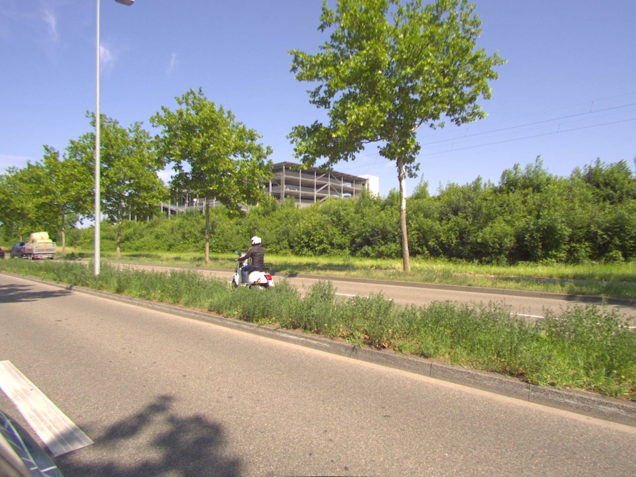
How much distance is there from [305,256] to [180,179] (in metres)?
12.2

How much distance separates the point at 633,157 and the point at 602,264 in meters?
9.97

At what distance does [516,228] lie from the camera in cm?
2276

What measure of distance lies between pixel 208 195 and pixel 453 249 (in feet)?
53.6

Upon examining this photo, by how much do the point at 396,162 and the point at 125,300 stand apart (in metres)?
10.9

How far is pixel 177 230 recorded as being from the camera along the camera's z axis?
5933 cm

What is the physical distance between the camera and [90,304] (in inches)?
393

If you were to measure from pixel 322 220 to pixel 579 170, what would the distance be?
1988cm

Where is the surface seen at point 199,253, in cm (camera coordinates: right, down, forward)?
(-1319, 167, 4479)

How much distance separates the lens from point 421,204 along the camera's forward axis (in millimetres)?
29093

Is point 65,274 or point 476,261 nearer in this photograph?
point 65,274

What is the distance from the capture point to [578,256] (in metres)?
20.0

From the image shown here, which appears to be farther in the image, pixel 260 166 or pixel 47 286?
pixel 260 166

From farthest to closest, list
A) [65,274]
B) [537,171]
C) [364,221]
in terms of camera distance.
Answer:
[364,221] > [537,171] > [65,274]

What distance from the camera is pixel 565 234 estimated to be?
20885 mm

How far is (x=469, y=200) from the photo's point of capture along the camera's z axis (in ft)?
91.9

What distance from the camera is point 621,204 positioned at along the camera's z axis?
21.6m

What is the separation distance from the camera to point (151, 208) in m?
36.4

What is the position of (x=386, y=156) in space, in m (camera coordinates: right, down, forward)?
(2.87, -3.32, 16.32)

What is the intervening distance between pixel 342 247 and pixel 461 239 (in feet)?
32.7

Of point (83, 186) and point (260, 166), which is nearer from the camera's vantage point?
point (260, 166)

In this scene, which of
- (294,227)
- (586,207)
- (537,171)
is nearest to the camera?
(586,207)

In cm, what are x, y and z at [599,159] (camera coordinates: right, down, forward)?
(1833, -502, 2521)
